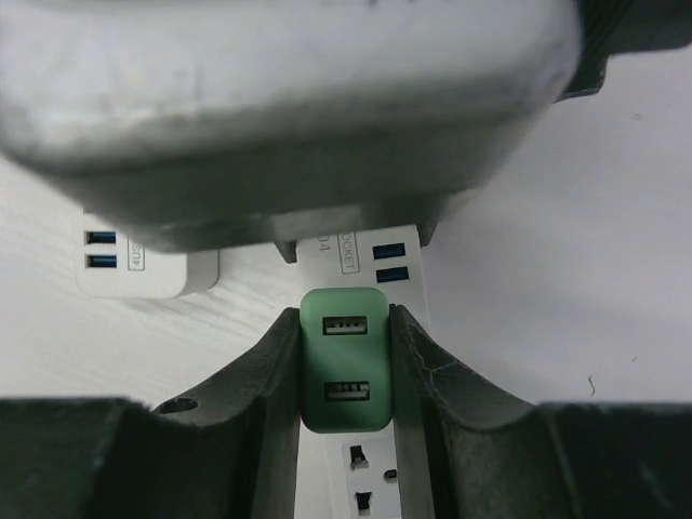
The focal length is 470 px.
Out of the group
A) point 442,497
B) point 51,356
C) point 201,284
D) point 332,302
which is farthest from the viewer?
point 51,356

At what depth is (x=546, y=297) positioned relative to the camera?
21.4 cm

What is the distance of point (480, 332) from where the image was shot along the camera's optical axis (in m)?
0.22

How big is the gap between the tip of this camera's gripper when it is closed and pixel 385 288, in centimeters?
4.1

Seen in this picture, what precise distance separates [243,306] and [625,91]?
0.20 meters

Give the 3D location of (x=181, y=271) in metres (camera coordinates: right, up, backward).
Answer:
(-0.065, -0.005, -0.184)

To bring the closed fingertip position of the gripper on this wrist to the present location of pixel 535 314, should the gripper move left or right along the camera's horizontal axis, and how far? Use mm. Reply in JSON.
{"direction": "right", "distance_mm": 88}

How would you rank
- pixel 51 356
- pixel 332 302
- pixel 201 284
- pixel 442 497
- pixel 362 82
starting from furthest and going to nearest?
pixel 51 356 → pixel 201 284 → pixel 332 302 → pixel 442 497 → pixel 362 82

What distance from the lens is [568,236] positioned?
21.2 cm

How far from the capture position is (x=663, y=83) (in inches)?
8.10

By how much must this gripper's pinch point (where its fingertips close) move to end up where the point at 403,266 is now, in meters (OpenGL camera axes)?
(0.023, 0.015, -0.037)

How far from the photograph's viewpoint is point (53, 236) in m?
0.22

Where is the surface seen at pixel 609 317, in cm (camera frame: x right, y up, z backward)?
(12.2, -2.7, -21.4)

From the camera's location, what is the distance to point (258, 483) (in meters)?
0.07

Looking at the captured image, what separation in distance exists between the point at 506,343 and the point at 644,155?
10.6cm

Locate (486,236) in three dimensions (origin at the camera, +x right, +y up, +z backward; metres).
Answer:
(0.064, 0.011, -0.213)

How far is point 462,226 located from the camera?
213 millimetres

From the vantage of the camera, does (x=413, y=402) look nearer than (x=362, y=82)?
No

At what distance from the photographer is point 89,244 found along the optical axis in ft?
0.62

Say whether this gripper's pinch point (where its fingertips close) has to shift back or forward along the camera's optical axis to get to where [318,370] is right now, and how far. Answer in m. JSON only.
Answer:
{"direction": "back", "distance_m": 0.021}

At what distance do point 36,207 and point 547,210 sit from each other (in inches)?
9.32

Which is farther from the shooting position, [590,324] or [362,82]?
[590,324]

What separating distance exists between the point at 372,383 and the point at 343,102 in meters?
0.11

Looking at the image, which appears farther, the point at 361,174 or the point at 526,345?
the point at 526,345

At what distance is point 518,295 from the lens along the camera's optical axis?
21.4 centimetres

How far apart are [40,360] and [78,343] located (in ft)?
0.07

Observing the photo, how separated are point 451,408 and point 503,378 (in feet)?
0.53
